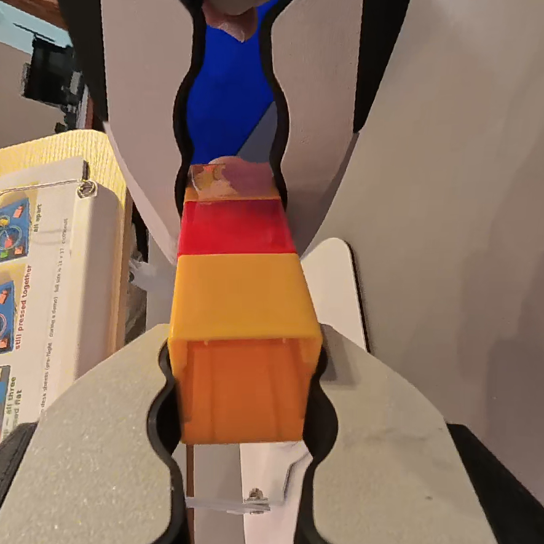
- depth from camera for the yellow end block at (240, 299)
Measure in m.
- 0.110 m
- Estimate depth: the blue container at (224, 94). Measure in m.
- 0.513 m
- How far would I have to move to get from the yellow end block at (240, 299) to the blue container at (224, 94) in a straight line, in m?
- 0.438 m
